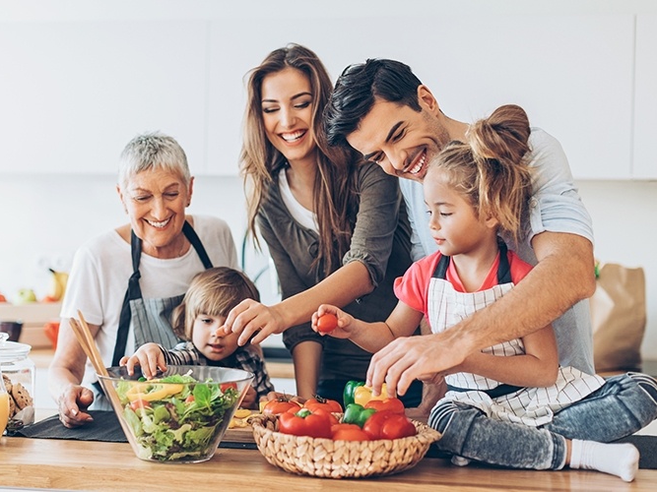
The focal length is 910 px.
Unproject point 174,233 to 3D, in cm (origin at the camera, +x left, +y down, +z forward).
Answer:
(35, -3, 206)

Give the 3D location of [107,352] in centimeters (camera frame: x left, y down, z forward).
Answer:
(51, 25, 212)

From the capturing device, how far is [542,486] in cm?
129

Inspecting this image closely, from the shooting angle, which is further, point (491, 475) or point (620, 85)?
point (620, 85)

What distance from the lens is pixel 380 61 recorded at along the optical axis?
1.77m

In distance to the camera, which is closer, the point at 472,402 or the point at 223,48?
the point at 472,402

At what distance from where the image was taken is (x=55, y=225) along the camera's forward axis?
3798 mm

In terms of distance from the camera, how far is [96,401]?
82.8 inches

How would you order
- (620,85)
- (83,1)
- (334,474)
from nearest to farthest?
(334,474)
(620,85)
(83,1)

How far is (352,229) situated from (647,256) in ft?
5.76

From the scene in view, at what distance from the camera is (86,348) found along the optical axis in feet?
4.88

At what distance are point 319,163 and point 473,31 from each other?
4.22ft

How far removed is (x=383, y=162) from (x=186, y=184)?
20.9 inches

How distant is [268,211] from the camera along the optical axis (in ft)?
7.07

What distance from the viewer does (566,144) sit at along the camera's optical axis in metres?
3.08

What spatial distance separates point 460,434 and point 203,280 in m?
0.81

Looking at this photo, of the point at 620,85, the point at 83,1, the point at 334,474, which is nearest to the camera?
the point at 334,474

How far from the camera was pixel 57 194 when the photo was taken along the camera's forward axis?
12.5ft

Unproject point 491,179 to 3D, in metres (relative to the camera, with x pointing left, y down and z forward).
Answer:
(-0.27, -0.11, 1.52)

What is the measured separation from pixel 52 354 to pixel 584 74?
2067mm

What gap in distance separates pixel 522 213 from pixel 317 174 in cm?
65

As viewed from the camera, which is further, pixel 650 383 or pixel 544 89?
pixel 544 89

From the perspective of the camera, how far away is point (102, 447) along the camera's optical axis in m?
1.52
